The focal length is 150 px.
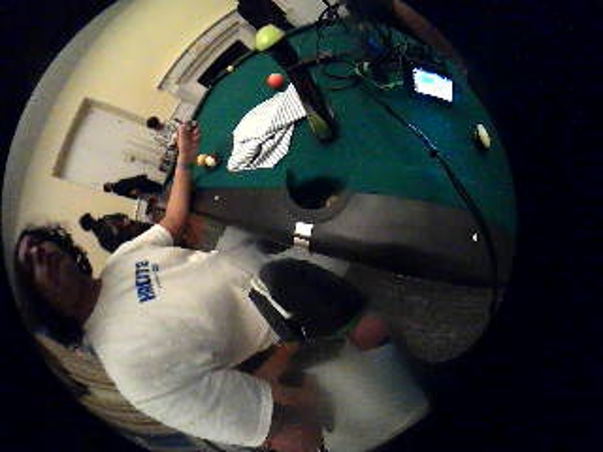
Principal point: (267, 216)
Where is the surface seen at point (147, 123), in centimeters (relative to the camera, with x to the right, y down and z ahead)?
(-197.7, -154.5, 168.9)

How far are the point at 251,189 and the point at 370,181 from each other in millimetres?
237

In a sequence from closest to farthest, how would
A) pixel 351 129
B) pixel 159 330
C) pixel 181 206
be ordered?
pixel 159 330 < pixel 351 129 < pixel 181 206

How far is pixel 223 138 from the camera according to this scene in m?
0.550

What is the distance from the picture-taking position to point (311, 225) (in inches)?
8.75

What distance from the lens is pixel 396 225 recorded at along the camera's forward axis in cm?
15.0

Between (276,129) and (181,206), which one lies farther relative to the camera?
(181,206)

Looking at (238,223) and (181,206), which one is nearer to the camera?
(238,223)

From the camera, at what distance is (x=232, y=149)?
468mm

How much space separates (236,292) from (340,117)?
0.470 m

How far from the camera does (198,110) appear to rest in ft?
3.362

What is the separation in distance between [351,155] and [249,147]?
23.7 centimetres

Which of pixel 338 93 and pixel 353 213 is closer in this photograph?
pixel 353 213

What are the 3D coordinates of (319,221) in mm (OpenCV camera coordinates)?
(78, 8, 212)

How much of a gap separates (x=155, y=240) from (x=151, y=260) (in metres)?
0.125

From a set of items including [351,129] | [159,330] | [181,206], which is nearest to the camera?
[159,330]

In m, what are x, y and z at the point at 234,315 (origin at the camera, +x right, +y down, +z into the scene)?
(-0.071, 0.215, 0.272)

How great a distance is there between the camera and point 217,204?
0.399 meters

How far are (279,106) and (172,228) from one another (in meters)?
0.517

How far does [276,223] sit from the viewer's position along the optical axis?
26.5 centimetres

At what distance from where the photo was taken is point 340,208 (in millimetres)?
196

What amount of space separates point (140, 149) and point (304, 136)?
10.871 ft

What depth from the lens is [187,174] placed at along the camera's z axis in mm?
457
